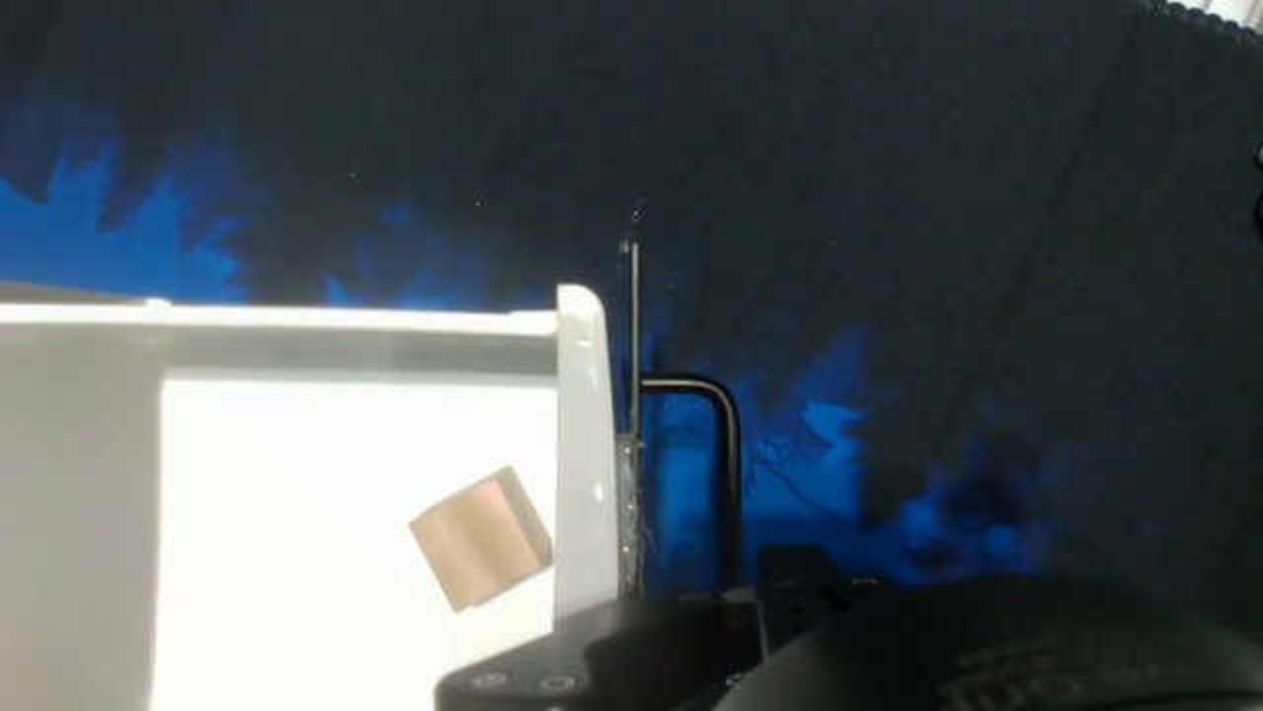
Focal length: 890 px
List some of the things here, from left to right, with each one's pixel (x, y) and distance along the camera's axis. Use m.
white plastic bin: [202, 508]; 0.296 m
brown wooden block: [486, 538]; 0.264 m
black bent metal rod: [729, 455]; 0.235 m

